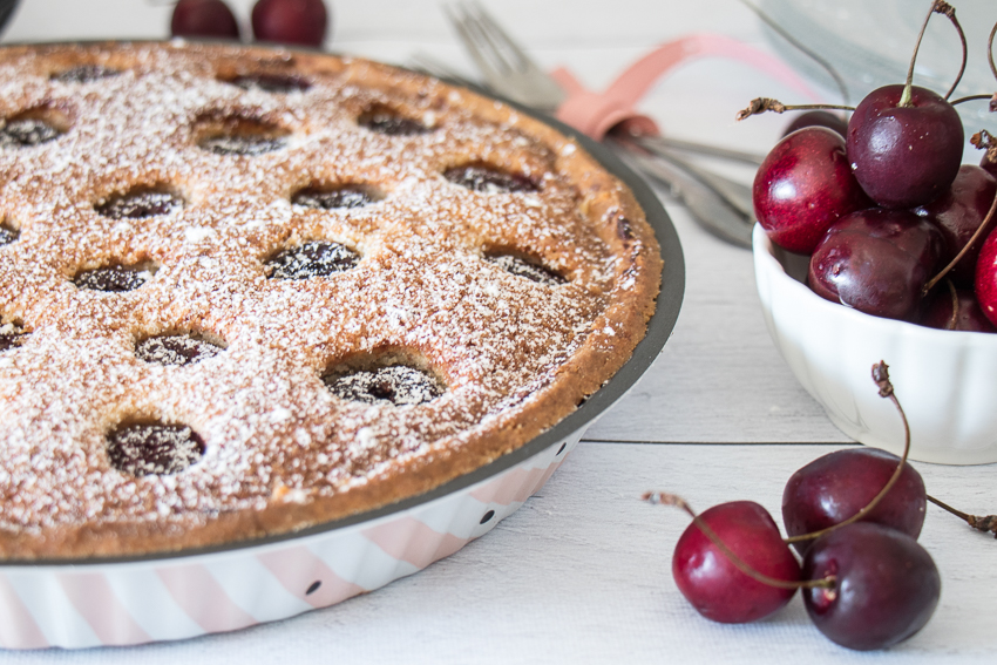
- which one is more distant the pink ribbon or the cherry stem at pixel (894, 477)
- The pink ribbon.
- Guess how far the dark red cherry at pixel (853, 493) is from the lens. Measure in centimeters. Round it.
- 23 cm.
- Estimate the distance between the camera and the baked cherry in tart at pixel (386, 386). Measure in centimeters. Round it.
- 26 cm.
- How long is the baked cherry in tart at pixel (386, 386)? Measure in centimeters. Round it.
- 2 cm.
